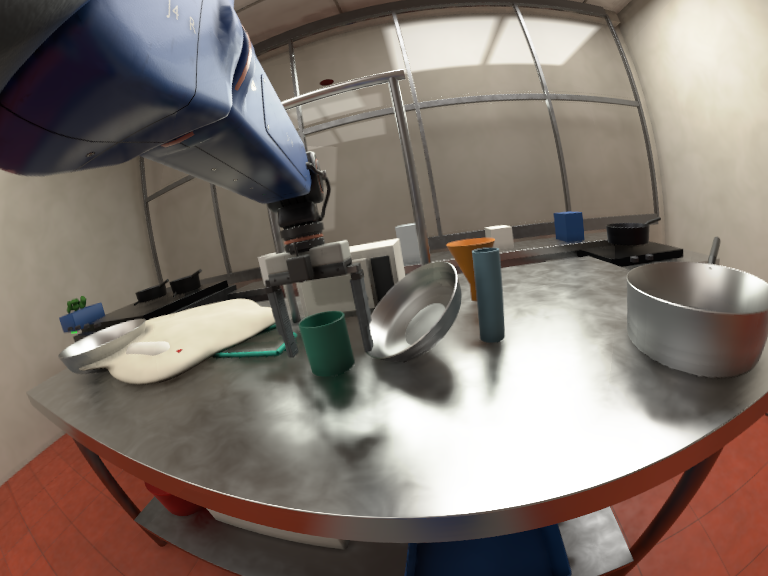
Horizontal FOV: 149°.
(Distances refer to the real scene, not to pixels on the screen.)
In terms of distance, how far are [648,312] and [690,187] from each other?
9.347ft

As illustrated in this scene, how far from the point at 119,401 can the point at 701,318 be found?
95.4 centimetres

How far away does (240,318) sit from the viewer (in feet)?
2.36

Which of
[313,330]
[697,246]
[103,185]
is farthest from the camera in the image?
[103,185]

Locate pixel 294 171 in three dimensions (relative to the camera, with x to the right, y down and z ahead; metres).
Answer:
(-0.088, -0.115, 0.267)

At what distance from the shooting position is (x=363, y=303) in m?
0.44

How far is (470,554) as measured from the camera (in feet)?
1.73

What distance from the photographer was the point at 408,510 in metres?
0.19

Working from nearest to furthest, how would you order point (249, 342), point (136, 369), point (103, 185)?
point (136, 369)
point (249, 342)
point (103, 185)

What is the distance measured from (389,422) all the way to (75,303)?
2.32 meters

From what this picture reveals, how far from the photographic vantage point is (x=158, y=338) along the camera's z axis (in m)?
0.58

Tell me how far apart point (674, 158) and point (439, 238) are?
2.52m

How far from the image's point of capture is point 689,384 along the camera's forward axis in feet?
0.67

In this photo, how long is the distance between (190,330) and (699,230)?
3454 millimetres

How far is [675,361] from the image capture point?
236 millimetres

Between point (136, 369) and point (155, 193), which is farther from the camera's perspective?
point (155, 193)

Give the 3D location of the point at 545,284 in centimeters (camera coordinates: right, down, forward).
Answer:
(42.3, -0.9, 69.5)

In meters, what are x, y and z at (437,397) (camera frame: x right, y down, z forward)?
(0.067, 0.137, 0.348)

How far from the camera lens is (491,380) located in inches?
14.06

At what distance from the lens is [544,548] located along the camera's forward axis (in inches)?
18.54

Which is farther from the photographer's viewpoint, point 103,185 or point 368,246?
point 103,185

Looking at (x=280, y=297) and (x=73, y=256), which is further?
(x=73, y=256)

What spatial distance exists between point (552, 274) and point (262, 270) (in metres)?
1.55
